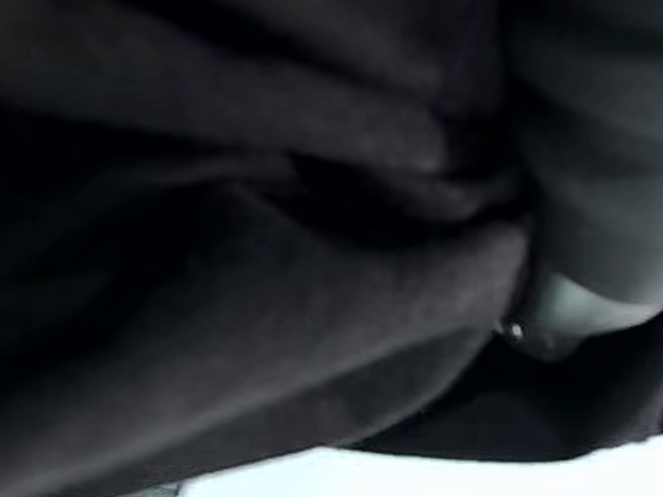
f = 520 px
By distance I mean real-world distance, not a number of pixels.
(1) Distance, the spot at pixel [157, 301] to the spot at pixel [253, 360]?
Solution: 1.4 centimetres
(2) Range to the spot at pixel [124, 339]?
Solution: 7.1 centimetres
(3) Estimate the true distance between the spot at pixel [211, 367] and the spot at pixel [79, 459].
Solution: 2.8 centimetres
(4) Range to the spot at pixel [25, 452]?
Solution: 8.2 centimetres
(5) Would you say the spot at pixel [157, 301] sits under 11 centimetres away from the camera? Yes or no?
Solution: yes
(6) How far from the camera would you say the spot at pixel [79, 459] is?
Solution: 8.0 centimetres
